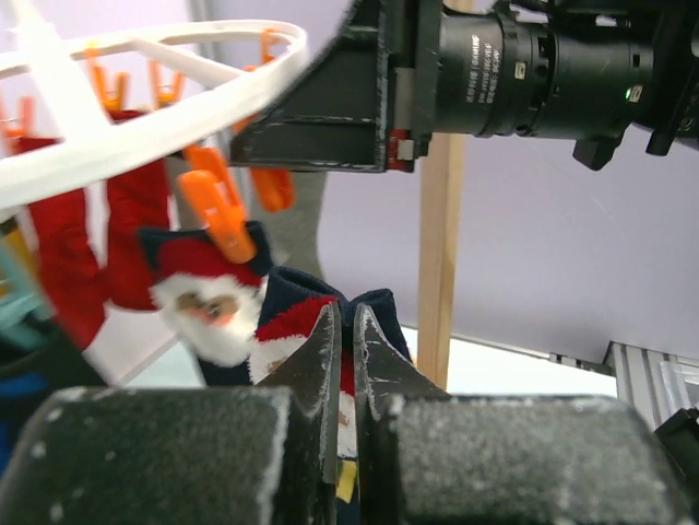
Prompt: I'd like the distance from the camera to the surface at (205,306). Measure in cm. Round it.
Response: 24 centimetres.

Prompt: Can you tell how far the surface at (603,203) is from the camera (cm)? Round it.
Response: 61 centimetres.

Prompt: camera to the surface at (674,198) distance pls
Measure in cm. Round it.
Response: 57 centimetres.

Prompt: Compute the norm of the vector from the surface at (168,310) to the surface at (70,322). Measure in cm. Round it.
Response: 24 centimetres.

